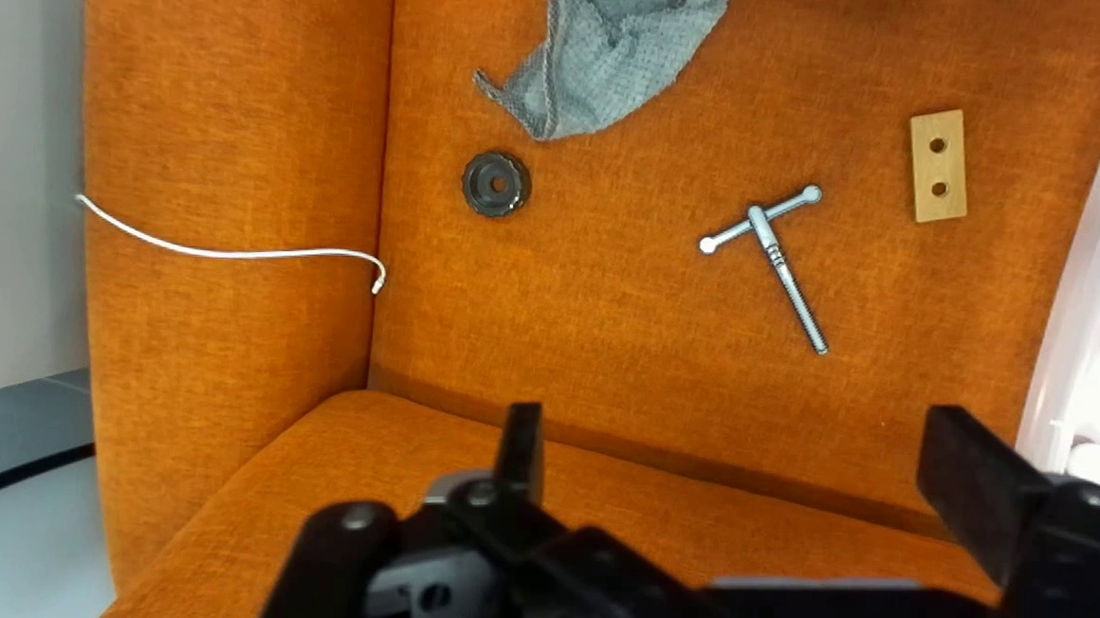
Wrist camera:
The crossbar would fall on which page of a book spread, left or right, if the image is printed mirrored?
left

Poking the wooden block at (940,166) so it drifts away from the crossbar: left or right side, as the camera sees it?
left

